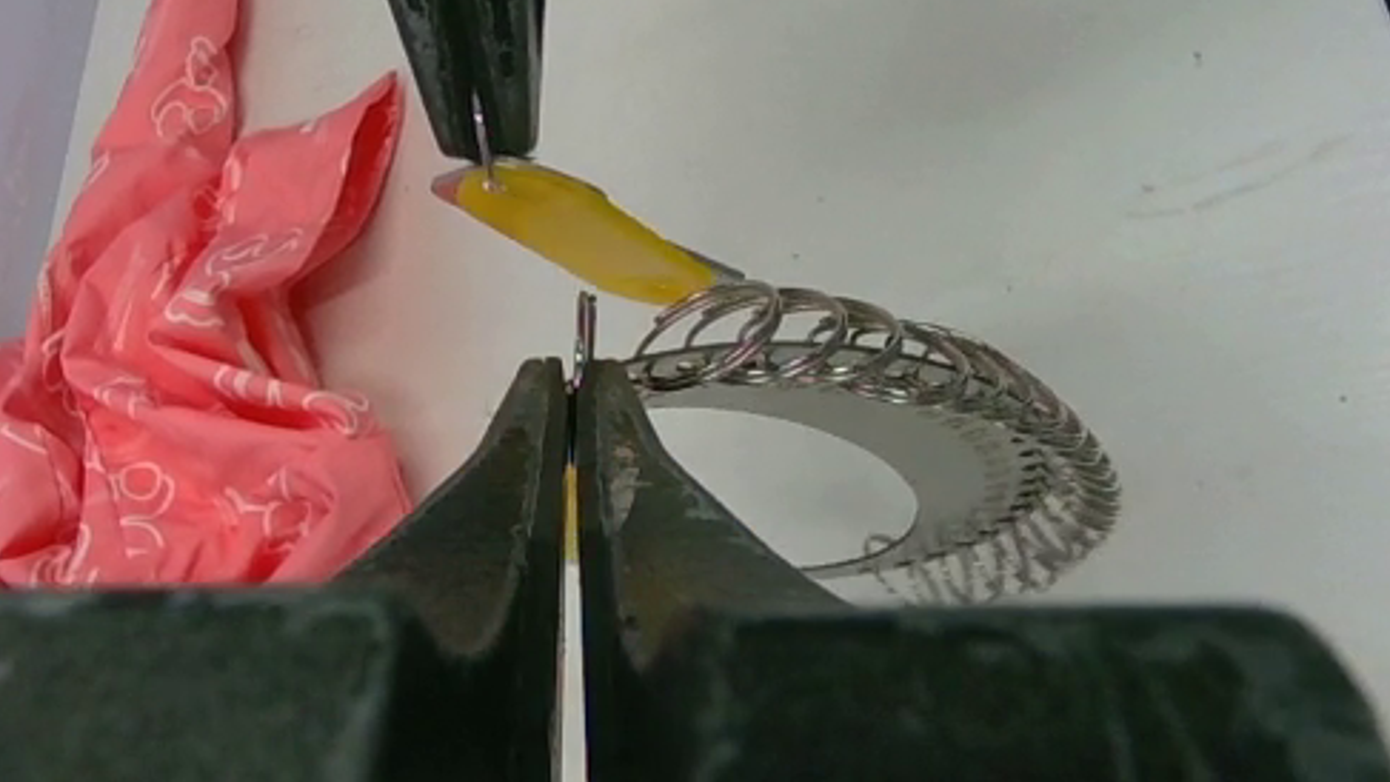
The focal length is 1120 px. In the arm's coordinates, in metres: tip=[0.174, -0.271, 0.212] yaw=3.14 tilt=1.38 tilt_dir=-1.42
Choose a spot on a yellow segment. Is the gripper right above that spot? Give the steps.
Yellow segment: pixel (532, 204)
Spot straight below the gripper: (1066, 560)
Offset right in the picture ≈ 0.001 m
Offset up in the picture ≈ 0.023 m
Picture right, in the arm's axes = (cos(yaw), sin(yaw)) = (cos(3.14), sin(3.14)) = (-1.000, 0.002)
Picture up, in the arm's axes = (-sin(yaw), cos(yaw)) = (-0.002, -1.000)
Move = offset right * picture right + offset up * picture up = 0.001 * (-1.000, 0.002) + 0.023 * (-0.002, -1.000) = (-0.001, -0.023) m
Target = tip + move = (0.174, -0.271) + (-0.001, -0.023) = (0.173, -0.294) m
Length of the move = sqrt((-0.001)^2 + (-0.023)^2) = 0.023 m
Lined up (within 0.02 m)? 0.023 >= 0.02, so no
